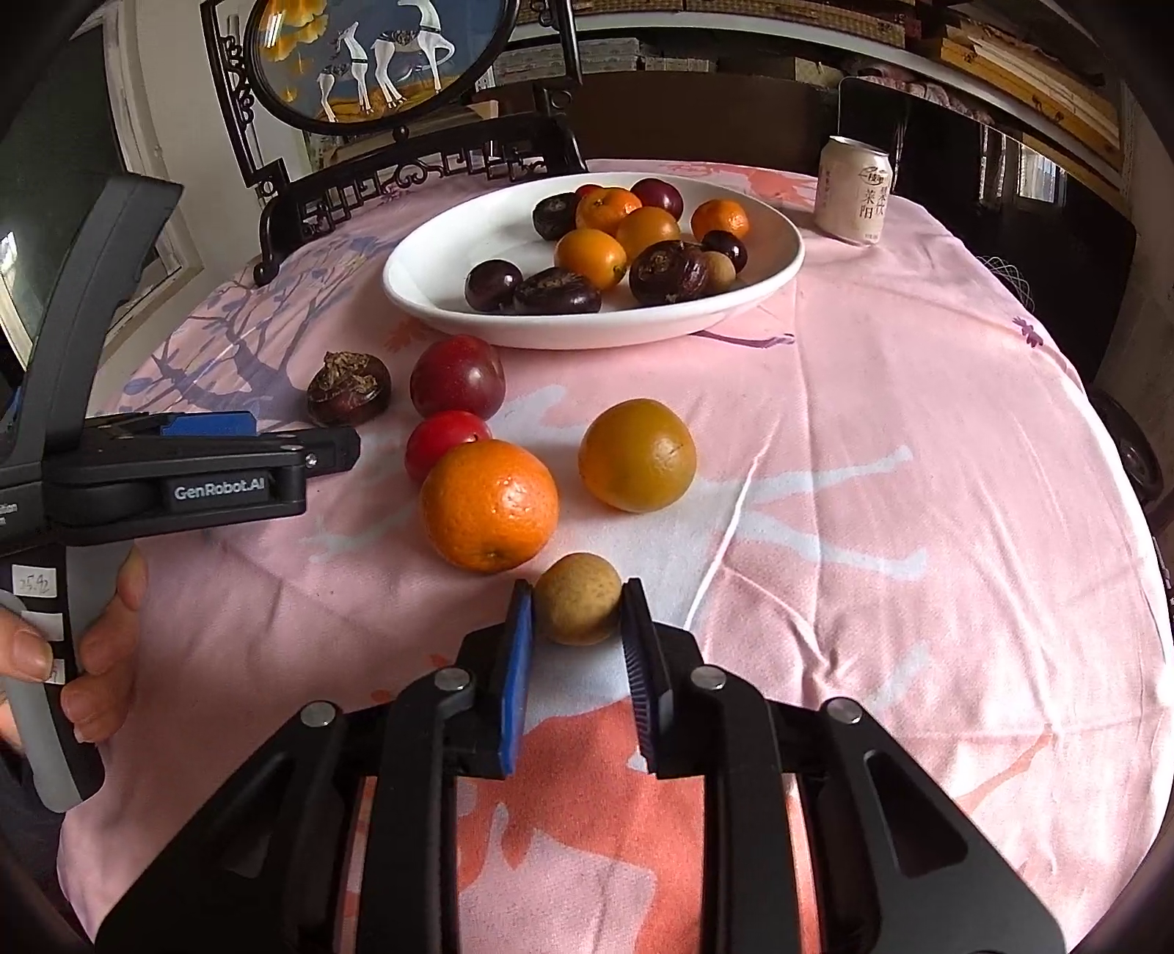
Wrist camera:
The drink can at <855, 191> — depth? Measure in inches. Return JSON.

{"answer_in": 10}

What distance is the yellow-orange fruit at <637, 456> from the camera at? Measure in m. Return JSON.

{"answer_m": 0.13}

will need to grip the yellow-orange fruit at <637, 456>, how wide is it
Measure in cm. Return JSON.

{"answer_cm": 4}

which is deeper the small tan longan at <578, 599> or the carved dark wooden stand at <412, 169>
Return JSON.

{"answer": "carved dark wooden stand"}

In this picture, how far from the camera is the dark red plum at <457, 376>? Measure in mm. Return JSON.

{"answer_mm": 161}

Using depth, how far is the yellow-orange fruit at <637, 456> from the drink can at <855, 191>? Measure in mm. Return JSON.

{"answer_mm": 327}

